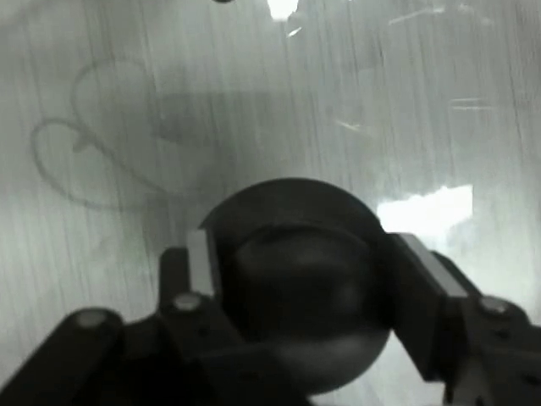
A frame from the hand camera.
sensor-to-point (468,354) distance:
11 cm
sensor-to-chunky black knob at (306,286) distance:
15 cm
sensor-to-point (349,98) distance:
22 cm
